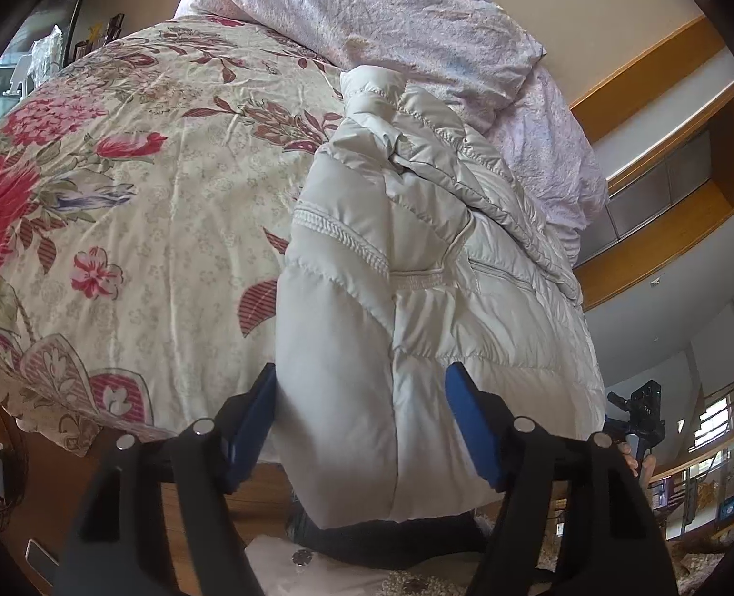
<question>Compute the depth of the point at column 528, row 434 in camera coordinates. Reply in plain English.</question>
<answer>It's 69 millimetres away.</answer>
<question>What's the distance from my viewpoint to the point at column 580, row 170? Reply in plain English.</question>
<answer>It's about 559 millimetres away.</answer>
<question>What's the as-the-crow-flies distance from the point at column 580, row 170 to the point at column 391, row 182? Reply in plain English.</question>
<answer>~694 millimetres</answer>
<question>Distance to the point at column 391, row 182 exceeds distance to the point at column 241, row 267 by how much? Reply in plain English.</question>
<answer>About 67 millimetres further away.</answer>
